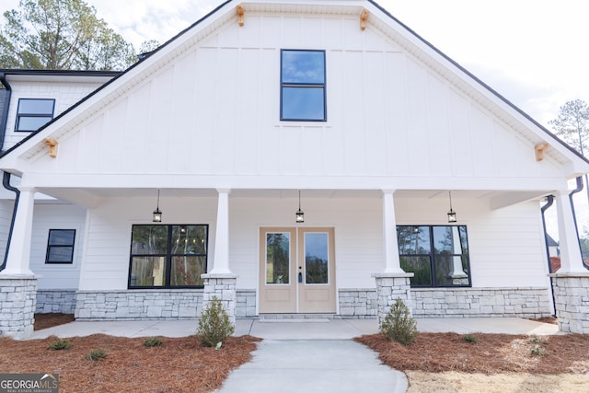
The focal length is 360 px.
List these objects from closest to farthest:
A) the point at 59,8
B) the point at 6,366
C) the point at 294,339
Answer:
the point at 6,366, the point at 294,339, the point at 59,8

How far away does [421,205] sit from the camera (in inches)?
396

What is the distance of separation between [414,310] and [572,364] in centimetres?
428

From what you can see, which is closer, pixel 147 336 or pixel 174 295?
pixel 147 336

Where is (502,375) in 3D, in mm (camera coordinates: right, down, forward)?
(2720, 2342, 4719)

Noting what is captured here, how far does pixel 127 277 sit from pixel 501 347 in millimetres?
8476

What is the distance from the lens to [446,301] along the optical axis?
9.52 meters

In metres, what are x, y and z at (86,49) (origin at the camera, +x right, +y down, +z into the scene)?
(-9.74, -6.88, 16.89)

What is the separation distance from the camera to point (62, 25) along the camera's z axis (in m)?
16.0

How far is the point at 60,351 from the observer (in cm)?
584

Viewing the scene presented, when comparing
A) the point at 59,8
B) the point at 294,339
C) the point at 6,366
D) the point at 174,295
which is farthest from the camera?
the point at 59,8

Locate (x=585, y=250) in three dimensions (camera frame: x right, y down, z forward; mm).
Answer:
(36904, 6879, 45812)

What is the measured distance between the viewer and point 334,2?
8266mm

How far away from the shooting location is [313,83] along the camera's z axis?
8.21m

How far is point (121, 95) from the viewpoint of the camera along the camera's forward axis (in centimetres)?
777

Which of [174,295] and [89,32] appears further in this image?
[89,32]

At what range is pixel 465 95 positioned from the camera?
8.20 metres

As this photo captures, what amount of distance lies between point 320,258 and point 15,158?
713 centimetres

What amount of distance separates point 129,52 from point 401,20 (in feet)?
49.0

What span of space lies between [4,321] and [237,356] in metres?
4.69

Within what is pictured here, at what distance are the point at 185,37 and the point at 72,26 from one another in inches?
479

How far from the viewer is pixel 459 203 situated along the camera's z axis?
1012 centimetres

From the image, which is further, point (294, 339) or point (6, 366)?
point (294, 339)
